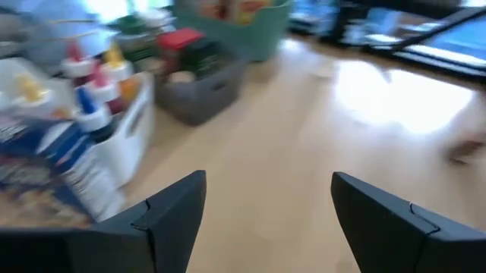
How should the jaws travel relative to themselves to get to the blue Rice cereal box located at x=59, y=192?
A. right: 6.4 inches; up: 2.2 inches; forward: 3.0 inches
B. right: 6.4 inches; down: 2.2 inches; forward: 3.0 inches
C. left: 6.4 inches; up: 2.2 inches; forward: 3.0 inches
D. left: 6.4 inches; down: 2.2 inches; forward: 3.0 inches
D.

How should the jaws travel relative to themselves to get to the small yellow-tipped bottle located at x=118, y=67?
A. right: 6.3 inches; up: 1.4 inches; forward: 8.0 inches
B. left: 6.3 inches; down: 1.4 inches; forward: 8.0 inches
C. right: 6.3 inches; down: 1.4 inches; forward: 8.0 inches
D. left: 6.3 inches; up: 1.4 inches; forward: 8.0 inches
D.

